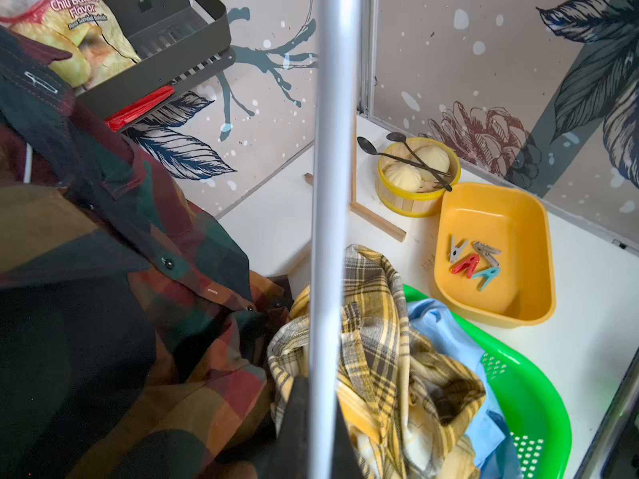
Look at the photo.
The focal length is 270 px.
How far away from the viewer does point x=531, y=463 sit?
31.4 cm.
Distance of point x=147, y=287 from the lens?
27.9 cm.
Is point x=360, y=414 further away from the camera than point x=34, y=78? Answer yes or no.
Yes.
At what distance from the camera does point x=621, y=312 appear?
45.4 cm.
